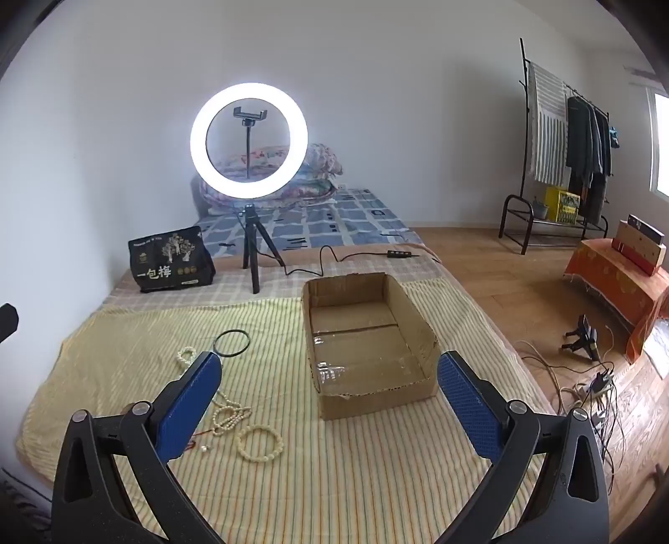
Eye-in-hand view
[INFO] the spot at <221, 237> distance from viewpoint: 95.6 cm.
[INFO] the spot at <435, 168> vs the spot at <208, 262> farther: The spot at <435, 168>.
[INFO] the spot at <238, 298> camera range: 55.4 cm.
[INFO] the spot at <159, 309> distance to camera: 51.3 cm.
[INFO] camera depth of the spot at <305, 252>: 74.7 cm.
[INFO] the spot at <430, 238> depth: 171.4 cm.
